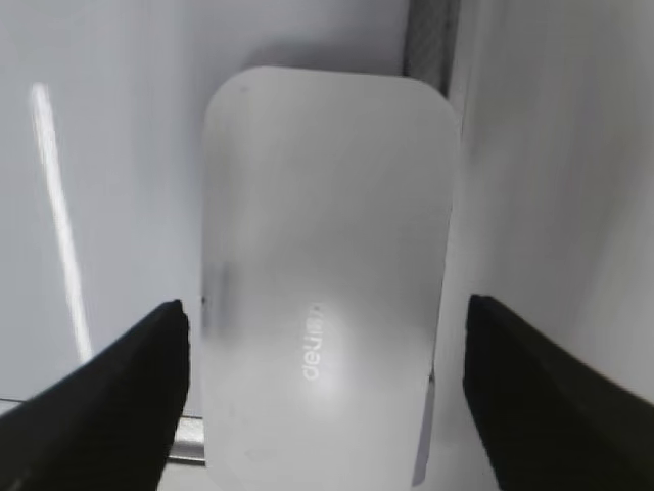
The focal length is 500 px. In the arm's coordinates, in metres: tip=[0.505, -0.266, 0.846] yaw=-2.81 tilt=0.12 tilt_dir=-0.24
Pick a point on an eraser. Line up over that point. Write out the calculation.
Eraser: pixel (327, 277)
Where the gripper would land: (329, 298)
Offset right in the picture ~ -0.001 m
Offset up in the picture ~ 0.006 m
Picture right, in the arm's axes = (cos(yaw), sin(yaw)) = (cos(-2.81), sin(-2.81)) = (-0.946, -0.326)
Picture up, in the arm's axes = (-sin(yaw), cos(yaw)) = (0.326, -0.946)
Move = offset right * picture right + offset up * picture up = -0.001 * (-0.946, -0.326) + 0.006 * (0.326, -0.946) = (0.003, -0.005) m
New position = tip + move = (0.505, -0.266) + (0.003, -0.005) = (0.508, -0.271) m
Length of the move = sqrt(0.003**2 + (-0.005)**2) = 0.006 m
Already lined up (within 0.02 m)? 0.006 < 0.02, so yes
